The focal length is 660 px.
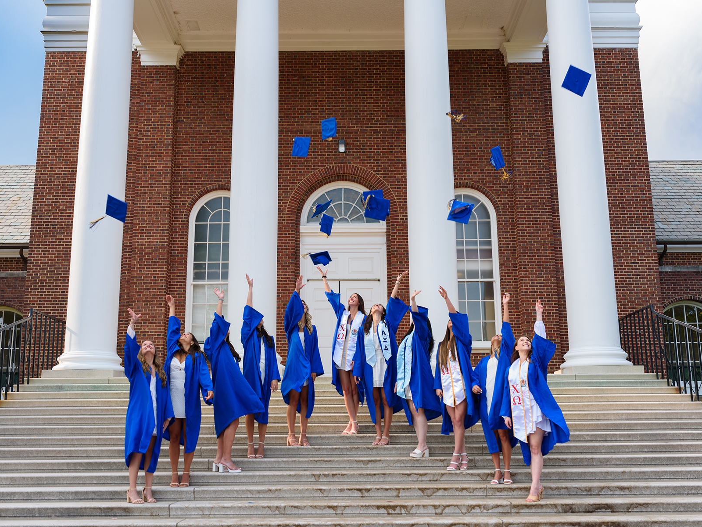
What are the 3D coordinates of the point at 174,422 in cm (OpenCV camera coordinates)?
(-176, 158, 659)

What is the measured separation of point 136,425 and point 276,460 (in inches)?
70.6

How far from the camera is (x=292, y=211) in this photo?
14922mm

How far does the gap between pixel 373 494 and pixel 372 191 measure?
6752 millimetres

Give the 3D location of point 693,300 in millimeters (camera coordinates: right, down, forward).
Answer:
(8381, 908, 16203)

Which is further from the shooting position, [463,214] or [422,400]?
[463,214]

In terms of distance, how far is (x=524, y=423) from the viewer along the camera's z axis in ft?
20.8

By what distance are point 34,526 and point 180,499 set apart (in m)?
1.27

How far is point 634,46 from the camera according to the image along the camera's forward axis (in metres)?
15.3

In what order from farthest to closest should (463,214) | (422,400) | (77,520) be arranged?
1. (463,214)
2. (422,400)
3. (77,520)

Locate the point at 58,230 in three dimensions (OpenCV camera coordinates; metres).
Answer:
(-6.40, -0.72, 14.50)

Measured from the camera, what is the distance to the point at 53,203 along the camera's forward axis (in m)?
14.6

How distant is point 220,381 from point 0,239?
12922 millimetres

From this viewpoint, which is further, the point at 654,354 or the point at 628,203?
the point at 628,203

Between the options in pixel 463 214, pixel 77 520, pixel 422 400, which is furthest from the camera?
pixel 463 214

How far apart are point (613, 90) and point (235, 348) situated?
10.6 m

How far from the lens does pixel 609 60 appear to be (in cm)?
1527

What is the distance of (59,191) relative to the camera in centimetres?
1467

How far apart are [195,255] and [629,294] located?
9.55 metres

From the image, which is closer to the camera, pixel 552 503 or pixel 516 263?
pixel 552 503

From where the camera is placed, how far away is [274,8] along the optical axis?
37.2 ft

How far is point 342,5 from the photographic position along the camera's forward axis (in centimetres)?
1440

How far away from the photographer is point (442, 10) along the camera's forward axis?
1145 centimetres
